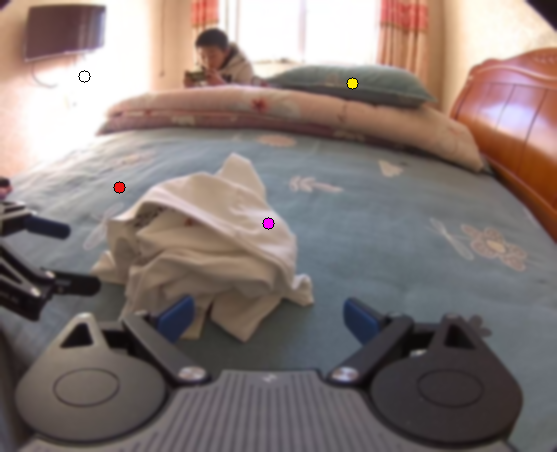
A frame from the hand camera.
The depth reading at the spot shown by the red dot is 50.7 cm.
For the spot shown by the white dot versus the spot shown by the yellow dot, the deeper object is the spot shown by the white dot.
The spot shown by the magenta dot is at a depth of 23.5 cm.
